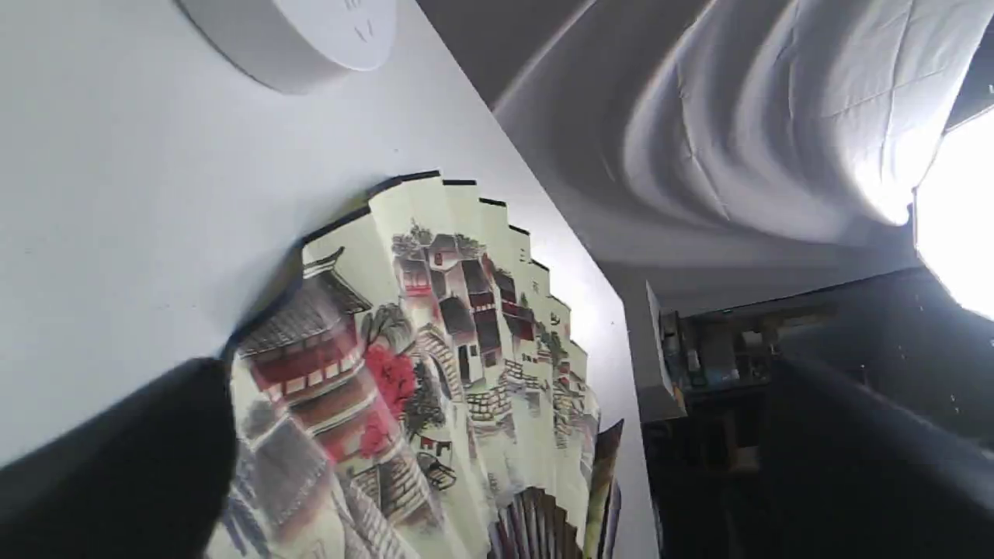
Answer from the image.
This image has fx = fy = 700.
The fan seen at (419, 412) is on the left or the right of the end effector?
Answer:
Left
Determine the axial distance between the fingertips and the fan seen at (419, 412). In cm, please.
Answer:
Around 17.4 centimetres
